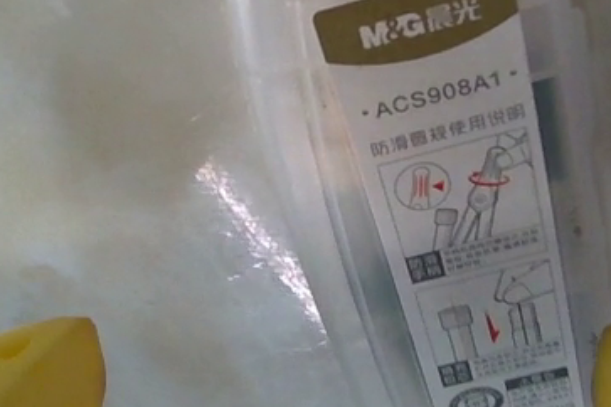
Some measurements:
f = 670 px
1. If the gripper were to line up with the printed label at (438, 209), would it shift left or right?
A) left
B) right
B)
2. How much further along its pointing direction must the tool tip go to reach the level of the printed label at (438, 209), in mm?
9 millimeters
